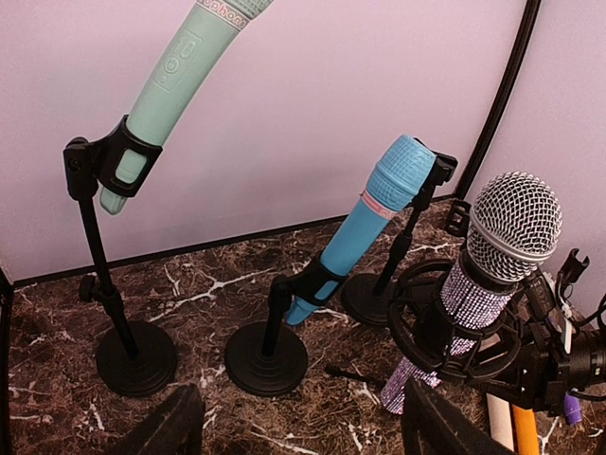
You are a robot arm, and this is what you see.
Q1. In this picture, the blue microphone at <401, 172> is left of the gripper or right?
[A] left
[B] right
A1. [B]

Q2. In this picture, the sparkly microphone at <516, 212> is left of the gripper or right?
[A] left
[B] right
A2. [B]

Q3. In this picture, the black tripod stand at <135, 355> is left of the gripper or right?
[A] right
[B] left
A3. [B]

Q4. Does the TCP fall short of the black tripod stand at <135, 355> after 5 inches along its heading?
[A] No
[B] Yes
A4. [B]

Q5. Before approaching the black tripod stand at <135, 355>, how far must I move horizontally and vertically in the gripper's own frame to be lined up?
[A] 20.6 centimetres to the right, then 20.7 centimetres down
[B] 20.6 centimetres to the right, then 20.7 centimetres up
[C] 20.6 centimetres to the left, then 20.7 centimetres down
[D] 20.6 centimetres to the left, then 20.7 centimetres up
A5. [C]

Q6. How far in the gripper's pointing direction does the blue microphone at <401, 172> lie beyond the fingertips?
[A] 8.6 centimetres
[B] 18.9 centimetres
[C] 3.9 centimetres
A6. [B]

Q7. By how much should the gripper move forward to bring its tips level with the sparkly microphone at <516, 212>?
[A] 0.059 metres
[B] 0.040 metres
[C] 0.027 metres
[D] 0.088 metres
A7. [A]

